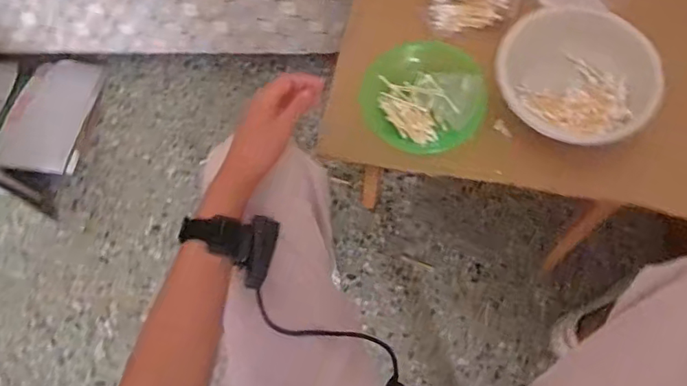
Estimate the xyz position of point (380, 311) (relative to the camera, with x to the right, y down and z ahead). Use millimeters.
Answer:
(76, 240, 1078)

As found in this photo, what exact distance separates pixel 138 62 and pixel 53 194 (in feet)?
1.302

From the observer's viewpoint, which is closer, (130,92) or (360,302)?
(360,302)

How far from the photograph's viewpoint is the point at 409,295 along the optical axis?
3.559 feet

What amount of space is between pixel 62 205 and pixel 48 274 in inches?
6.23

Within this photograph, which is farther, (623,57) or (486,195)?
(486,195)

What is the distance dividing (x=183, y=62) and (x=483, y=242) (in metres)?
0.866

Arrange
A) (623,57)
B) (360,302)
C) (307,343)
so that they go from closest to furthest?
(307,343), (623,57), (360,302)

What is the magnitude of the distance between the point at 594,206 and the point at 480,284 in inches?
10.86

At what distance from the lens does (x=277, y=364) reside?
570mm

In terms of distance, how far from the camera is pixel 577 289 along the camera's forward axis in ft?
3.434

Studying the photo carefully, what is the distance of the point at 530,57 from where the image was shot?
0.766m

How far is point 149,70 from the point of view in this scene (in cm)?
136.4

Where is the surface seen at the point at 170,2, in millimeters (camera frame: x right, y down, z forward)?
(-370, -409, 1142)

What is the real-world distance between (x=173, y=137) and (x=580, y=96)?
0.927 m

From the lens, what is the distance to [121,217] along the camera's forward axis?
3.920 ft

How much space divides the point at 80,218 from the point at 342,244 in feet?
1.923

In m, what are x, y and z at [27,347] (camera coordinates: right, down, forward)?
(-0.633, 0.308, 1.065)

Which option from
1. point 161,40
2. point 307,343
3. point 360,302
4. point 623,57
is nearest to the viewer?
point 307,343

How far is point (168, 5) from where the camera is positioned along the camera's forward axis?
1.149 m

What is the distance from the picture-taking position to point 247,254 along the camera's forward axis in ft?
1.741

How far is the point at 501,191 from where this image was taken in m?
1.138

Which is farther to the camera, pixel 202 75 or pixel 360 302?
pixel 202 75
